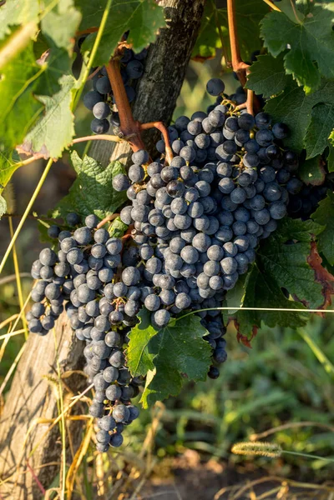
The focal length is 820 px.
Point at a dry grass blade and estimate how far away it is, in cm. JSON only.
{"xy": [18, 280], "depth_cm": 75.8}
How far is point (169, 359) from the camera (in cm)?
61.7
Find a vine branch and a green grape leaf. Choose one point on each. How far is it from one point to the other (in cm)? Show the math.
Vine branch: at (123, 107), depth ~ 60.2 cm
Green grape leaf: at (280, 277), depth ~ 62.5 cm
Difference in the image plane ~ 17.2 cm
Depth difference = 62.5 - 60.2 = 2.3 cm
Straight-line distance = sqrt(difference in the image plane**2 + depth difference**2) = sqrt(17.2**2 + 2.3**2) = 17.4 cm
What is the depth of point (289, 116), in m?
0.59
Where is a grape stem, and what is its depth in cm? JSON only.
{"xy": [98, 138], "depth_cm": 60.7}
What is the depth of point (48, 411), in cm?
72.3
